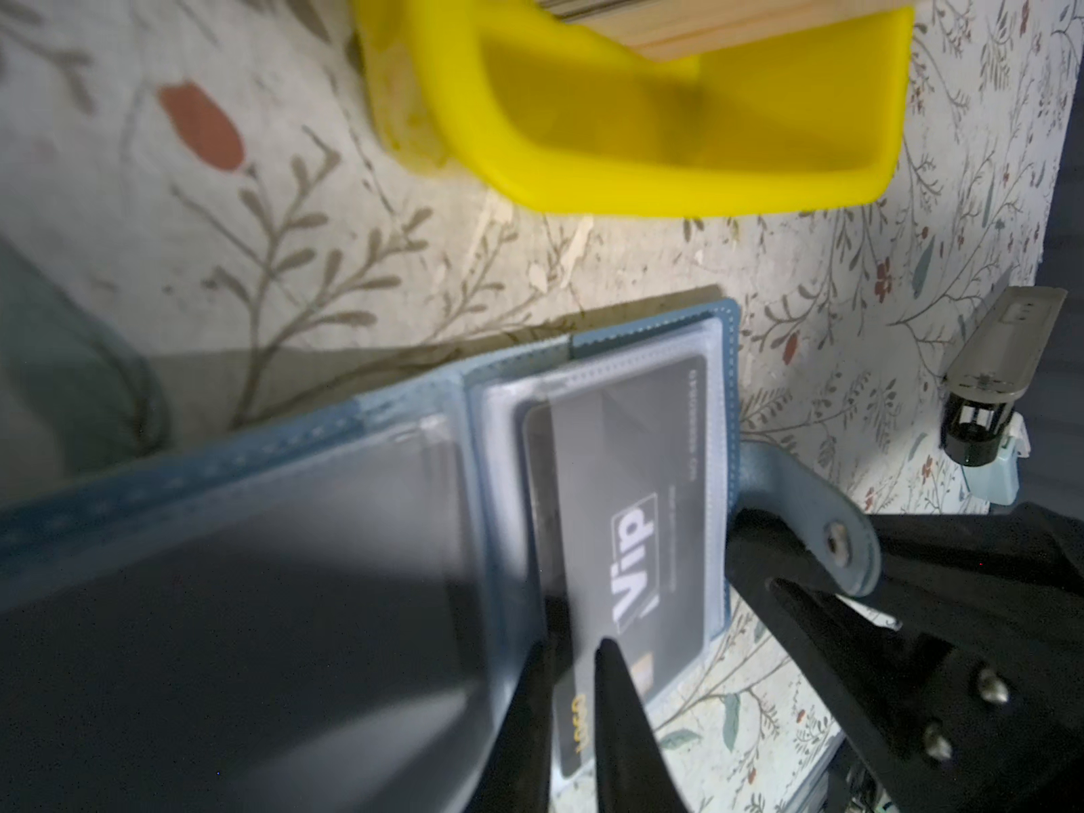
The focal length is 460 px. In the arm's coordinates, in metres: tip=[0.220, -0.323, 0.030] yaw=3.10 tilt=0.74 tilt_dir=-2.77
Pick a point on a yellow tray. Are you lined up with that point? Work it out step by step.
Yellow tray: pixel (765, 125)
Spot straight below the gripper: (566, 660)
Gap right in the image: about 0.045 m
Gap up in the image: about 0.104 m
Image right, in the arm's axes = (cos(yaw), sin(yaw)) = (cos(3.10), sin(3.10)) = (-0.999, 0.042)
Image up, in the arm's axes = (-sin(yaw), cos(yaw)) = (-0.042, -0.999)
Move = gap right * image right + gap up * image up = 0.045 * (-0.999, 0.042) + 0.104 * (-0.042, -0.999) = (-0.049, -0.102) m
New position = tip + move = (0.220, -0.323) + (-0.049, -0.102) = (0.171, -0.425) m
Length of the move = sqrt((-0.049)^2 + (-0.102)^2) = 0.113 m
Lined up (within 0.02 m)? 0.113 >= 0.02, so no
